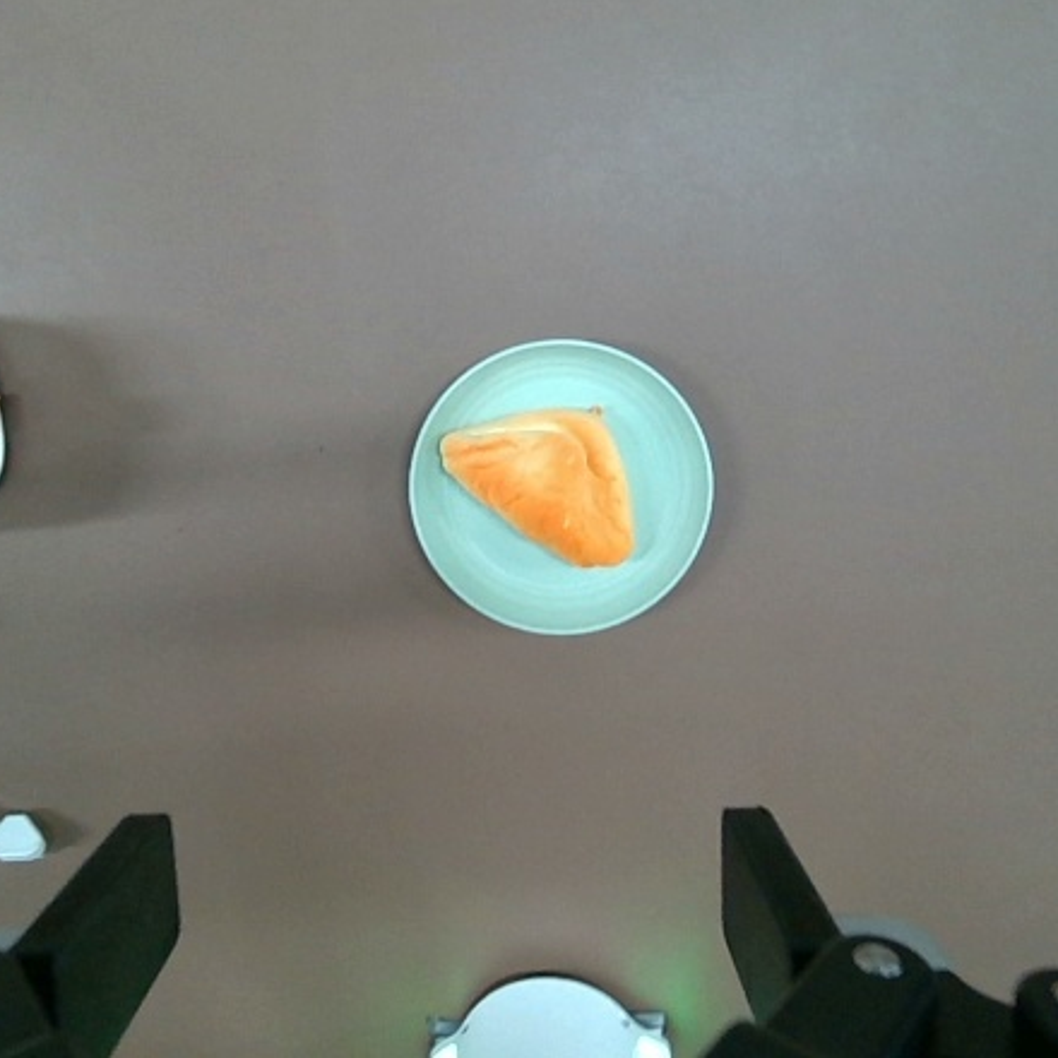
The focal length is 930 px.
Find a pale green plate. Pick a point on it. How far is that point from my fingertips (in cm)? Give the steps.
Where the fingertips would meet: at (457, 801), depth ≈ 15.5 cm
Pale green plate: at (491, 566), depth ≈ 63.5 cm
Forward = object depth − fingertip depth = 63.5 − 15.5 = 48.0 cm
Right of the fingertips ≈ -0.7 cm
Down from the fingertips ≈ 0.4 cm
Distance = √(forward² + right² + down²) = √(48.0² + (-0.7)² + 0.4²) = 48.0 cm
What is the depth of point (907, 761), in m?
0.664
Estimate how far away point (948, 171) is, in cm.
57.7
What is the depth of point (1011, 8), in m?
0.556
